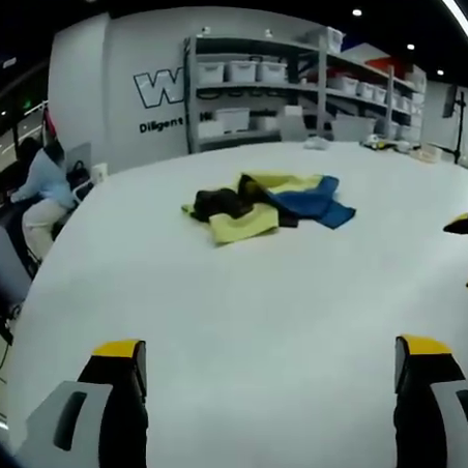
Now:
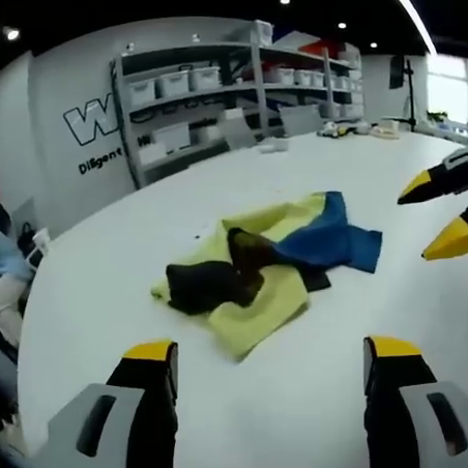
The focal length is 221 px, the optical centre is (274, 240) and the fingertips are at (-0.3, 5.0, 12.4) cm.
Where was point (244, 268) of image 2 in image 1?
[245, 201]
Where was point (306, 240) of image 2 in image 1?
[294, 198]
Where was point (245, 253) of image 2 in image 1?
[248, 191]
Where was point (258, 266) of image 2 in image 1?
[253, 201]
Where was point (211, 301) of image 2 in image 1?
[215, 211]
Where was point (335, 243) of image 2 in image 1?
[315, 206]
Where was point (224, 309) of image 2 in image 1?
[221, 216]
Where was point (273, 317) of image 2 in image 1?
[250, 229]
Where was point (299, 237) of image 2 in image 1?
[290, 195]
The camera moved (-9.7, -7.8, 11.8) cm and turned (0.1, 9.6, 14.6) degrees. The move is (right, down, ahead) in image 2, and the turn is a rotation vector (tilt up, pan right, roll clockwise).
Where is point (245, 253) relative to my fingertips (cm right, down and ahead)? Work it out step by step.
Match in image 1: (248, 191)
Lens distortion: small
With the camera's turn undone = (248, 191) rotated by (-0.1, -9.6, -14.6) degrees = (198, 203)
Disparity in y = 203 - 253 = -50 px
Pixels from centre = 203 - 240 = -37 px
Depth = (focal length × move down - pixels from centre × move ahead) / disparity = (221 × (-7.8) - (-37) × 11.8) / (-50) = (-1723.8 - (-436.6)) / (-50) = -1287.2 / (-50) = 25.7 cm
Right of the camera = (x - centre x) × depth / focal length = (245 - 274) × 25.7 / 221 = -3.4 cm
Down from the camera = (y - centre y) × depth / focal length = (253 - 240) × 25.7 / 221 = 1.5 cm
From the fingertips = (right, down, depth) - fingertips = (-3.4, 1.5, 25.7) - (-0.3, 5.0, 12.4) = (-3.1, -3.5, 13.3) cm
If I closed now, would that point be between the fingertips? no
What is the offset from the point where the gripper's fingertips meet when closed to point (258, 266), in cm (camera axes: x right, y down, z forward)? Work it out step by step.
Match in image 1: (253, 201)
Lens distortion: small
With the camera's turn undone = (253, 201) rotated by (-0.1, -9.6, -14.6) degrees = (206, 212)
Disparity in y = 212 - 266 = -54 px
Pixels from centre = 212 - 240 = -28 px
Depth = (focal length × move down - pixels from centre × move ahead) / disparity = (221 × (-7.8) - (-28) × 11.8) / (-54) = (-1723.8 - (-330.4)) / (-54) = -1393.4 / (-54) = 25.8 cm
Right of the camera = (x - centre x) × depth / focal length = (258 - 274) × 25.8 / 221 = -1.9 cm
Down from the camera = (y - centre y) × depth / focal length = (266 - 240) × 25.8 / 221 = 3.0 cm
From the fingertips = (right, down, depth) - fingertips = (-1.9, 3.0, 25.8) - (-0.3, 5.0, 12.4) = (-1.6, -2.0, 13.4) cm
If I closed now, would that point be between the fingertips? no
